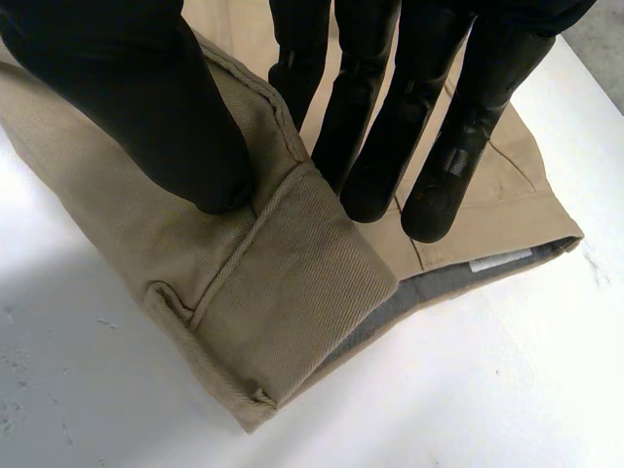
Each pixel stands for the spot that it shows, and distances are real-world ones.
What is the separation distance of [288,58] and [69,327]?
0.415ft

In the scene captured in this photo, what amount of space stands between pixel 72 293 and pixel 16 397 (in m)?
0.037

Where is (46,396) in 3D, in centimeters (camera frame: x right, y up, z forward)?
(-9.0, -5.7, 13.1)

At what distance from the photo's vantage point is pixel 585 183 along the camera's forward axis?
410 millimetres

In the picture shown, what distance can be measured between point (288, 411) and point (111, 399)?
71mm

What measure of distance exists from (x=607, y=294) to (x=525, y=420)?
17.9cm

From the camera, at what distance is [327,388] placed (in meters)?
0.179

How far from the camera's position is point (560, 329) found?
0.926ft

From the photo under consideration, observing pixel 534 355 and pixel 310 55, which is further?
pixel 534 355

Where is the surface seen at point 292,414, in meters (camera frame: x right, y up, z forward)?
(-0.007, -0.080, 0.166)

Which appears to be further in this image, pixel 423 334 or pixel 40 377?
pixel 423 334

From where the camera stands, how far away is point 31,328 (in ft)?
0.446

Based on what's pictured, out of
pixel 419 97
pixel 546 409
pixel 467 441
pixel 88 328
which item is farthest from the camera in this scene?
pixel 546 409

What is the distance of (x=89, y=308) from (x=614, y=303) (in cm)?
40.3

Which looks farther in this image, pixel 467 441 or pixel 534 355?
pixel 534 355

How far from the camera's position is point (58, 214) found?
0.509 feet

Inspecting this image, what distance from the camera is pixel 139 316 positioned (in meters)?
0.153

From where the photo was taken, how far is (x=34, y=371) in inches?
5.18

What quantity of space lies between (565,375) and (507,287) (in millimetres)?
71

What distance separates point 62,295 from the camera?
14.4 centimetres

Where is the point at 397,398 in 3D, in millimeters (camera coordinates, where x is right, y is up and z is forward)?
(45, -85, 194)

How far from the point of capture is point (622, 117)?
22.87 inches

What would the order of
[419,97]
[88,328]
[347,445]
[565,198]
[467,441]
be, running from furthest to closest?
1. [565,198]
2. [467,441]
3. [347,445]
4. [88,328]
5. [419,97]
